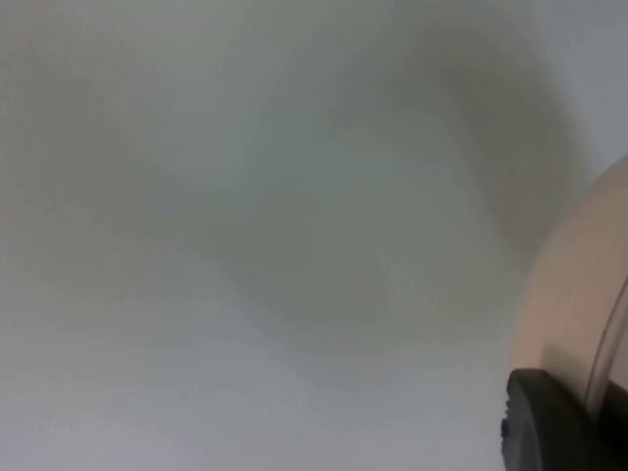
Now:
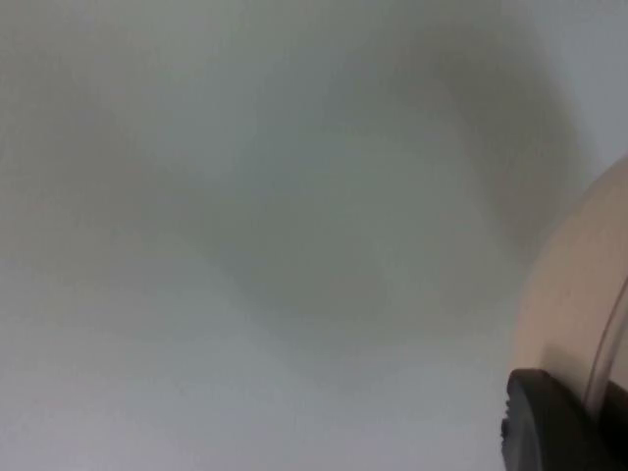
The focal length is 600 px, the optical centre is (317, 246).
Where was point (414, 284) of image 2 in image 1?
[421, 297]
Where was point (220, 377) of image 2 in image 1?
[229, 390]
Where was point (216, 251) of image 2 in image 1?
[225, 265]
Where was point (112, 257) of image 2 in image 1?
[123, 271]
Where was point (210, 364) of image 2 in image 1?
[219, 377]
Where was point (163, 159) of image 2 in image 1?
[173, 175]
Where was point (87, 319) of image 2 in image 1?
[98, 333]
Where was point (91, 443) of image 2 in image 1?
[101, 455]
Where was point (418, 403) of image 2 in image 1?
[426, 417]
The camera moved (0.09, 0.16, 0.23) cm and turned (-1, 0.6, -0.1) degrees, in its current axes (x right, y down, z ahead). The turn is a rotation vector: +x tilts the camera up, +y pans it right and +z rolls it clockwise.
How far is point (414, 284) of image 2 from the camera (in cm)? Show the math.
In image 1: (421, 297)
Lens distortion: small
Corrected for the turn = (421, 297) rotated by (1, -0.6, 0.1) degrees = (414, 287)
Shift in y = 287 − 284 = 3 px, too small to triangulate
Estimated depth ≈ 25.0 cm
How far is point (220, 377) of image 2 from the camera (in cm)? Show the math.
In image 1: (229, 390)
Lens distortion: small
Corrected for the turn = (229, 390) rotated by (1, -0.6, 0.1) degrees = (223, 379)
Shift in x = 223 − 220 = 3 px, too small to triangulate
Estimated depth ≈ 24.4 cm
